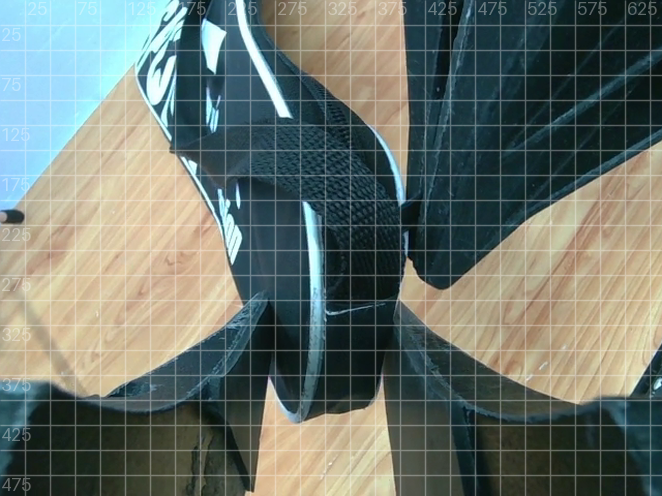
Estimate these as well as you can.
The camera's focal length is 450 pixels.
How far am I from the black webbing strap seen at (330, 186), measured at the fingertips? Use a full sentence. Right now, the black webbing strap seen at (330, 186) is 6cm from the gripper tips.
